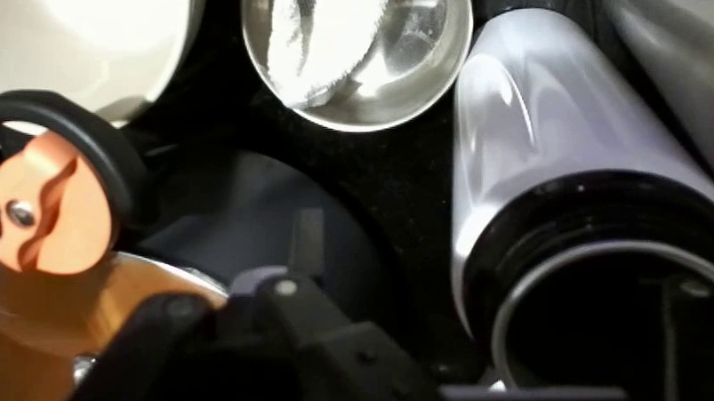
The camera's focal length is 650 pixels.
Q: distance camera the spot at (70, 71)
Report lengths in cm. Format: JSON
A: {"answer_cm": 34.1}
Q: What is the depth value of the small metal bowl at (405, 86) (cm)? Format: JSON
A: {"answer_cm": 31.5}
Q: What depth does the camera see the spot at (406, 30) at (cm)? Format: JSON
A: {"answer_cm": 30.7}
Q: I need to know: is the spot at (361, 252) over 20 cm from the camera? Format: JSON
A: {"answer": true}
